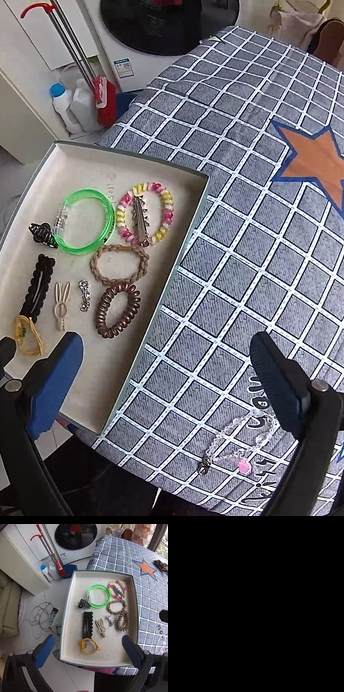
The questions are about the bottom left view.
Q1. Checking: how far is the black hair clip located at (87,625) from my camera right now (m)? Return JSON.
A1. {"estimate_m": 0.228}

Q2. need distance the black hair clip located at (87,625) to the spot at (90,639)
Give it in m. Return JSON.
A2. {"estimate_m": 0.042}

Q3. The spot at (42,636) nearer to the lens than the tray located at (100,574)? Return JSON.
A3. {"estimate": false}

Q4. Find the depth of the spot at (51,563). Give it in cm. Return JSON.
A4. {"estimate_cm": 83.5}

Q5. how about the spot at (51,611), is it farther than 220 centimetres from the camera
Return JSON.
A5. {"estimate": false}

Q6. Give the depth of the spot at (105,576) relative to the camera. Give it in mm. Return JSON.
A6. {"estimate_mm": 267}

